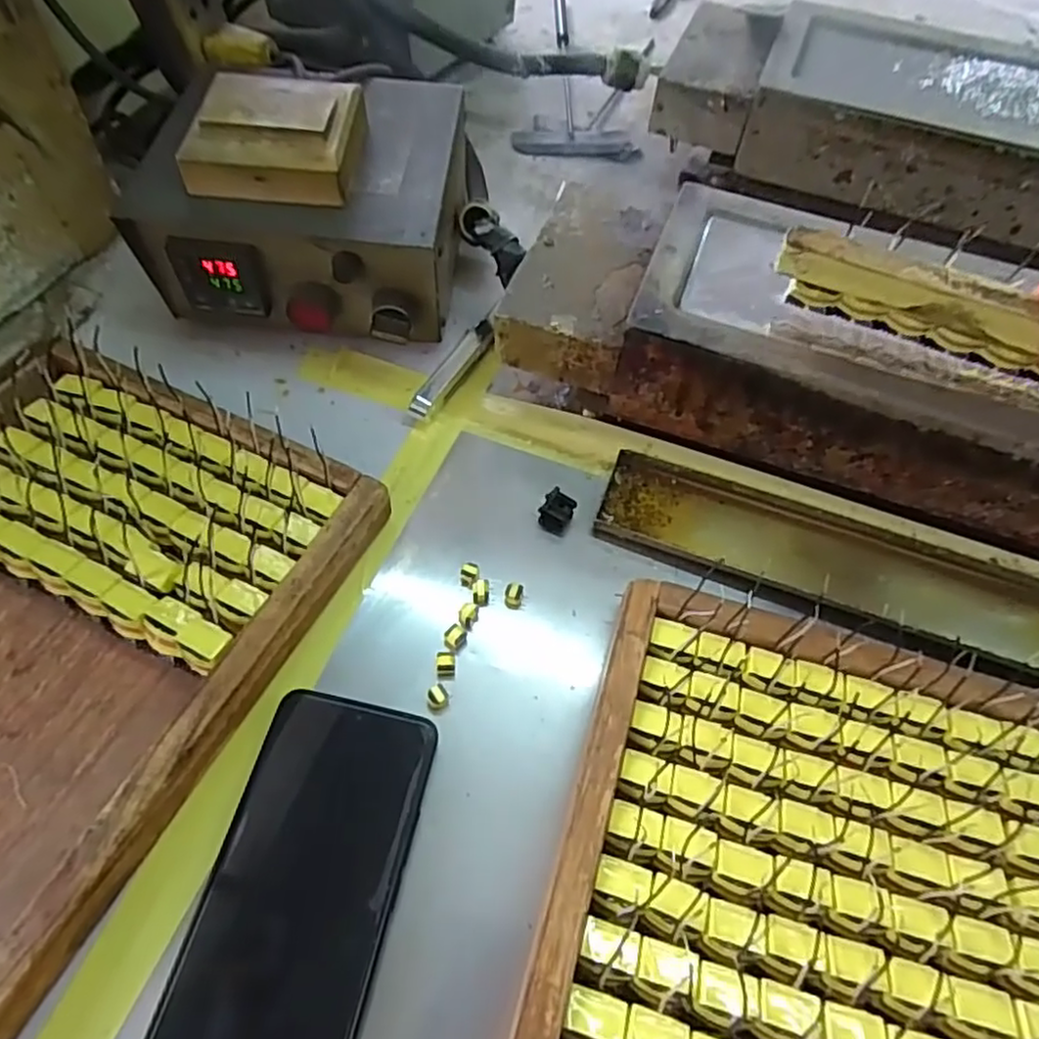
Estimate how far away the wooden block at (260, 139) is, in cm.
38.1
